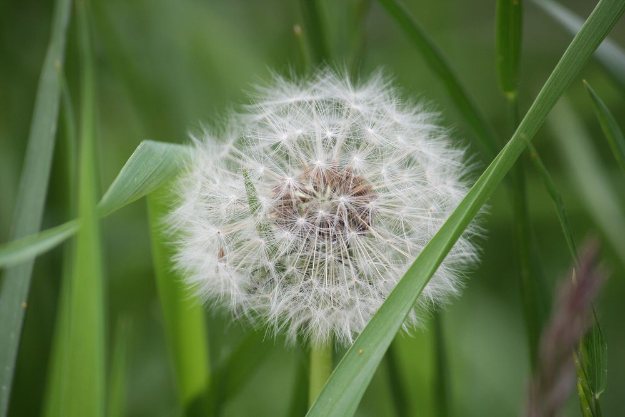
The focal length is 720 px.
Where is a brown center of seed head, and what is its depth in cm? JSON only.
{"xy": [327, 205], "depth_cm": 10.2}
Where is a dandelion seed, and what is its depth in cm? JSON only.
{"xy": [320, 207], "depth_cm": 10.2}
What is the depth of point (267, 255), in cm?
10.2
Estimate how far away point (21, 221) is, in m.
0.101
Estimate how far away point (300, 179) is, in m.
0.105
